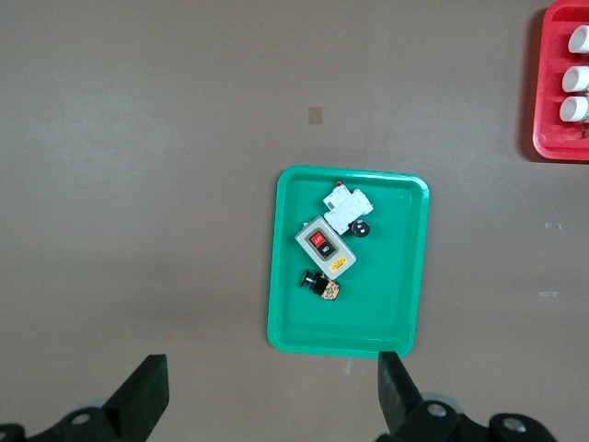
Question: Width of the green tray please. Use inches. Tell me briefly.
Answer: Edge to edge, the green tray spans 10.4 in.

